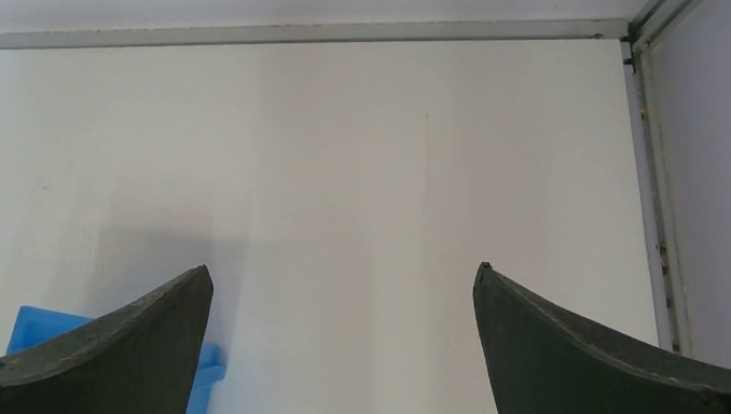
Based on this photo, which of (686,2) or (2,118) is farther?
(2,118)

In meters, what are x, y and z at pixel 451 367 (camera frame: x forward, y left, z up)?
(0.457, -0.084, -0.158)

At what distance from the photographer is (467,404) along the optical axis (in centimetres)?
44.8

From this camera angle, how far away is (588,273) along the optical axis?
0.480m

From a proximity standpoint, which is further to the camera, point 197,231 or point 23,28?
point 23,28

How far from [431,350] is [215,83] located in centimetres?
38.4

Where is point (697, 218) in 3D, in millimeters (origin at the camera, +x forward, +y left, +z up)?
(491, -342, -12)

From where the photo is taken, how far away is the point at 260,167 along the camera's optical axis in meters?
0.511

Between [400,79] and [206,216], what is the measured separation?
266 millimetres

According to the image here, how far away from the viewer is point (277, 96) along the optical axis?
534 mm

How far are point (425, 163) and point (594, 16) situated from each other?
0.266 m

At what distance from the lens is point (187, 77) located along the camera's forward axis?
542mm

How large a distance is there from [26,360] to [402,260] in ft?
1.384

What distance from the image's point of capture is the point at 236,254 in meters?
0.487

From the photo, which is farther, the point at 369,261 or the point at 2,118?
the point at 2,118

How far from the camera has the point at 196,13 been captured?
1.758 feet

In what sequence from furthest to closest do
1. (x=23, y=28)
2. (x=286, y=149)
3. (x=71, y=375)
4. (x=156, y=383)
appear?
(x=23, y=28)
(x=286, y=149)
(x=156, y=383)
(x=71, y=375)

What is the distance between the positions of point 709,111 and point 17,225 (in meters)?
0.740

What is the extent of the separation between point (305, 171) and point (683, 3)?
429 mm

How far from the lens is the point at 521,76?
1.764 feet

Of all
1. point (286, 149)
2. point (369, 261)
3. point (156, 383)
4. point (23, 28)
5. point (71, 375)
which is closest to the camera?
point (71, 375)

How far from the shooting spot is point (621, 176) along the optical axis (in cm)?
50.6

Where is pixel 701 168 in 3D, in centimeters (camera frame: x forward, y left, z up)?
(48.4, -34.0, 3.9)
